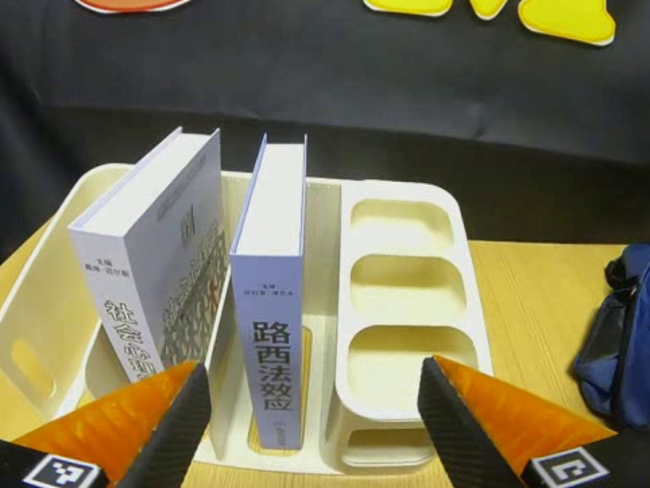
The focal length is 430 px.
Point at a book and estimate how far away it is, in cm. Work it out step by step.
Position in the image: (271, 225)
Endpoints: (233, 291), (300, 292)
Size in pixels = √((300 − 233)² + (292 − 291)²) = 67 px
True size ≈ 2.8 cm
Distance from the camera = focal length × true size ÷ size in pixels = 430 × 2.8 ÷ 67 = 18.0 cm
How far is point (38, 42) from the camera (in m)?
0.468
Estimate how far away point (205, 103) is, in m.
0.503
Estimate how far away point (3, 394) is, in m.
0.265
